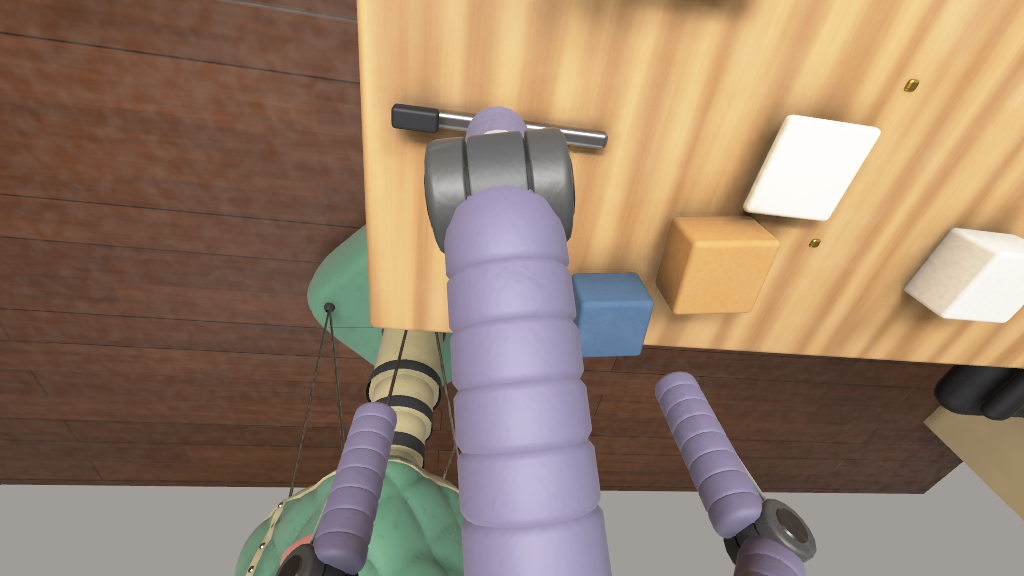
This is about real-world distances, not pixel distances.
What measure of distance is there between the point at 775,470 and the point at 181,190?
8.823ft

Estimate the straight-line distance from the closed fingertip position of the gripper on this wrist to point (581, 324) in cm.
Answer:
29.1

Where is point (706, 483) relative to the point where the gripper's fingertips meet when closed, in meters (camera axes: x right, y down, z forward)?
(0.049, 0.038, -0.017)

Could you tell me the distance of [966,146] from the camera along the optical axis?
400 mm

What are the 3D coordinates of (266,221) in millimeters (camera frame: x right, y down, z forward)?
(-688, -186, 1231)

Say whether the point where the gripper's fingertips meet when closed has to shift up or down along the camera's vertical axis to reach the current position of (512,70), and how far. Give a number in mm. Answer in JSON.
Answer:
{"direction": "up", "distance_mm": 179}

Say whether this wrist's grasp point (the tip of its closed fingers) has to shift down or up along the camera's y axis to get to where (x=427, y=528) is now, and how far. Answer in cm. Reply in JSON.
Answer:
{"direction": "down", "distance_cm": 33.1}

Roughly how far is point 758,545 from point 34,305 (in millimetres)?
1939

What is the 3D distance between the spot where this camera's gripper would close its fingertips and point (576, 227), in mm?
299

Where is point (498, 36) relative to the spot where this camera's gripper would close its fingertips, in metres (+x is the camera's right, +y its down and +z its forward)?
(-0.012, -0.197, 0.189)

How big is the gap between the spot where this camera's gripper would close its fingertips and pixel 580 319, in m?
0.29

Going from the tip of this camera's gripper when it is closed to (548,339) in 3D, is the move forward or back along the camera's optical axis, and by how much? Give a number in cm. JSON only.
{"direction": "back", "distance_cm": 9.1}

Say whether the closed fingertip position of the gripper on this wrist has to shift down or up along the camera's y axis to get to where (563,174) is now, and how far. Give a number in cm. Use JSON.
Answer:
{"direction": "up", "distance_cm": 2.5}

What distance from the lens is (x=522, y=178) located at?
0.05 metres

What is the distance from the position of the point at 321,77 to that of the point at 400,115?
0.88 m

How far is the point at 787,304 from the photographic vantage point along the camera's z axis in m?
0.49

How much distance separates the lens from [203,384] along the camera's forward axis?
1566mm

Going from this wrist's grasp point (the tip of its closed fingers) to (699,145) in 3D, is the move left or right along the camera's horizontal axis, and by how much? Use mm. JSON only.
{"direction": "right", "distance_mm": 160}

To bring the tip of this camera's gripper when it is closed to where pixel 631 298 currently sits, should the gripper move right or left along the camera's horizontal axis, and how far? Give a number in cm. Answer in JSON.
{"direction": "right", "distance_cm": 11.0}

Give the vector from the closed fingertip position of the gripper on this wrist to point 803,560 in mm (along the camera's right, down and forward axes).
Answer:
(65, 49, -32)
